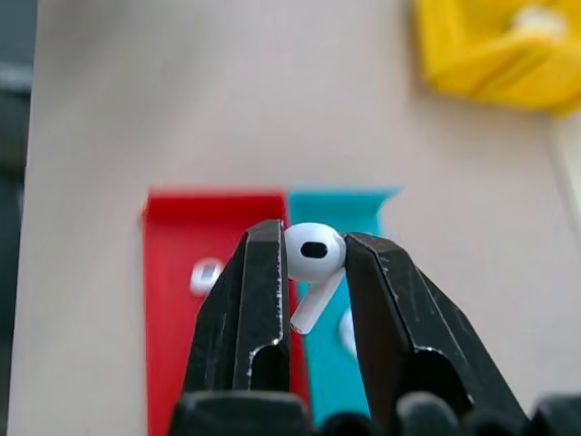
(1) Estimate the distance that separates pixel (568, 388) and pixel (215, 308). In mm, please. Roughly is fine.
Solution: 302 mm.
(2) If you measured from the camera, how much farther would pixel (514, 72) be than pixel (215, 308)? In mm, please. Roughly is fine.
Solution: 214 mm.
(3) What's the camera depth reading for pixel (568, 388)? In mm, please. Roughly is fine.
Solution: 269 mm.
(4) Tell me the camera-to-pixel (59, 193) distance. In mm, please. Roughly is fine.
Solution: 210 mm.
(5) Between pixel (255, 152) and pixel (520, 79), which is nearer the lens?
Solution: Pixel (255, 152).
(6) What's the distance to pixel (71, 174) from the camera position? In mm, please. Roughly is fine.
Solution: 215 mm.
